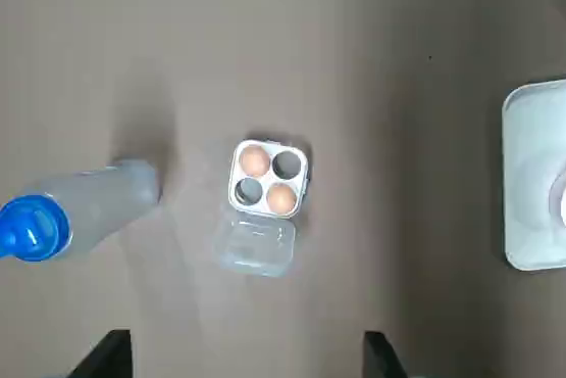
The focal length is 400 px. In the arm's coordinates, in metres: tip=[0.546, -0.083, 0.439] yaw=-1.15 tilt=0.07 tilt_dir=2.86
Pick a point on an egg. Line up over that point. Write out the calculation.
Egg: pixel (254, 160)
Spot straight below the gripper: (283, 194)
Gap right in the image ≈ -0.040 m
Gap up in the image ≈ 0.044 m
Image right, in the arm's axes = (cos(yaw), sin(yaw)) = (cos(-1.15), sin(-1.15)) = (0.408, -0.913)
Image up, in the arm's axes = (-sin(yaw), cos(yaw)) = (0.913, 0.408)
Move = gap right · image right + gap up · image up = -0.040 · (0.408, -0.913) + 0.044 · (0.913, 0.408) = (0.024, 0.054) m
Target = tip + move = (0.546, -0.083) + (0.024, 0.054) = (0.570, -0.029) m
Length of the move = √(0.024² + 0.054²) = 0.059 m
Lined up to begin with (within 0.02 m)? 0.059 ≥ 0.02, so no
